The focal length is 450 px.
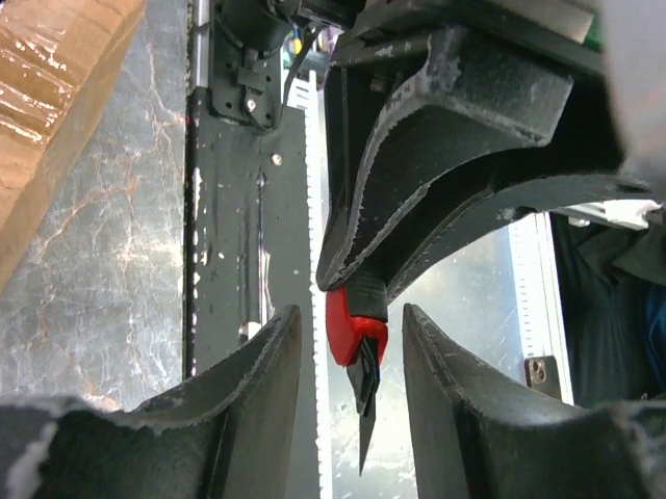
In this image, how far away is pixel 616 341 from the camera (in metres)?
0.847

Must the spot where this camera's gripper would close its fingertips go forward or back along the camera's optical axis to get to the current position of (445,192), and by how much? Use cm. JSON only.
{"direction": "back", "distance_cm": 3.2}

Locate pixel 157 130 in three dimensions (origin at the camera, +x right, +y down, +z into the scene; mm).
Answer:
(-145, -99, 380)

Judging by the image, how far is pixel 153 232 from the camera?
1.190 ft

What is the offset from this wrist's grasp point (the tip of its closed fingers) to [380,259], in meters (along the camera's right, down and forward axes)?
(0.010, -0.016, 0.006)

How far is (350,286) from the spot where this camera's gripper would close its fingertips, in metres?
0.007

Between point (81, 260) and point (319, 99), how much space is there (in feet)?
0.929

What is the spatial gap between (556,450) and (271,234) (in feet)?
1.281

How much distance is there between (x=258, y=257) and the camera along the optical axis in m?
0.411

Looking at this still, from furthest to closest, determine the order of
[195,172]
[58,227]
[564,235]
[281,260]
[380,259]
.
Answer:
[564,235] → [281,260] → [195,172] → [58,227] → [380,259]

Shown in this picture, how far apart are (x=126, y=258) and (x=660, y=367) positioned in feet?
3.210

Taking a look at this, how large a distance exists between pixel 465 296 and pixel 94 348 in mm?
418

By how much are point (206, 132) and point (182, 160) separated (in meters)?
0.036

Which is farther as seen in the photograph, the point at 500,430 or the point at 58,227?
the point at 58,227

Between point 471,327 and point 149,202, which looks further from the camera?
point 471,327

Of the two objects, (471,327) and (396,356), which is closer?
(396,356)

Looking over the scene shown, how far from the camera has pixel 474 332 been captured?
1.858 ft

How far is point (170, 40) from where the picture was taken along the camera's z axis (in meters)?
0.400

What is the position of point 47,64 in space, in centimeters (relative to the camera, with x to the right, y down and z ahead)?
(-11.5, -7.4, 18.6)

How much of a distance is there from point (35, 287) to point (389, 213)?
29.2 cm

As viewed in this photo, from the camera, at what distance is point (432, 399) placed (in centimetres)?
8.1

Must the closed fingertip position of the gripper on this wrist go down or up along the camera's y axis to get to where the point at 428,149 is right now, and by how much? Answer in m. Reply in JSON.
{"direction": "up", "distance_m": 0.038}

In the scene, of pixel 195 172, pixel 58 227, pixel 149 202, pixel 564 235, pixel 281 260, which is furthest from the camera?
pixel 564 235

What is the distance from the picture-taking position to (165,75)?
1.289 feet

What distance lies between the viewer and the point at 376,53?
0.297 feet

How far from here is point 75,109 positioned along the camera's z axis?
0.665 feet

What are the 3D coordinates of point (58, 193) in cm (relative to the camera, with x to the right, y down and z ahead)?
(-19.5, -4.0, 32.9)
